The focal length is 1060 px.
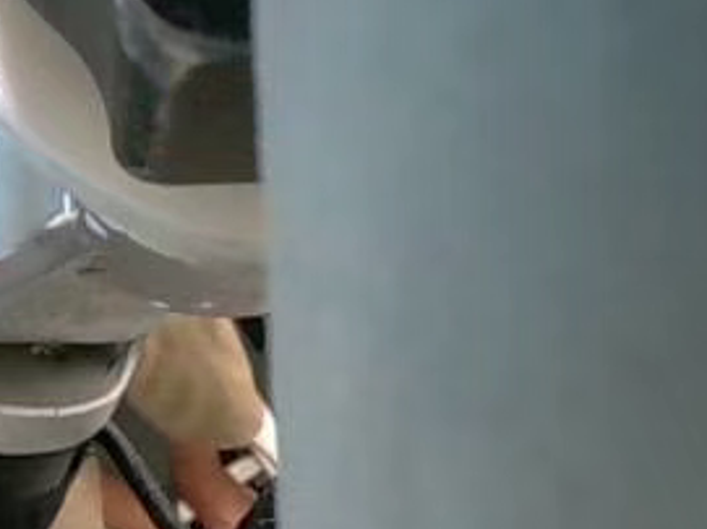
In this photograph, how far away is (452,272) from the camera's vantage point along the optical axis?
52mm

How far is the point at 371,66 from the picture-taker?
5.3 cm

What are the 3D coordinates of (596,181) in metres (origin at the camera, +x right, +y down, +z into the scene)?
(0.011, -0.004, 0.047)

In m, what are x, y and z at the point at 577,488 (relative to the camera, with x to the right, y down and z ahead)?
(0.011, 0.011, 0.052)

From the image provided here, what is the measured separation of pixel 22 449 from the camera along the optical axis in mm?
188

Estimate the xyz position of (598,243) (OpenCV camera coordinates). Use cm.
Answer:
(1.1, -0.1, 4.8)

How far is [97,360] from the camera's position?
0.193m

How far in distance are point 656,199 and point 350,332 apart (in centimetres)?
1.9

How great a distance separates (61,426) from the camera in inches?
7.45

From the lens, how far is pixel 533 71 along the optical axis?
48mm

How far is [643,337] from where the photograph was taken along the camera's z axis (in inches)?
1.90

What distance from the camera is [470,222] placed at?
5.1cm

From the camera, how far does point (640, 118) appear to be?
0.151 feet

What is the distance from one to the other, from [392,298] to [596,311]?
11 millimetres

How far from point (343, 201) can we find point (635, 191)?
16 millimetres
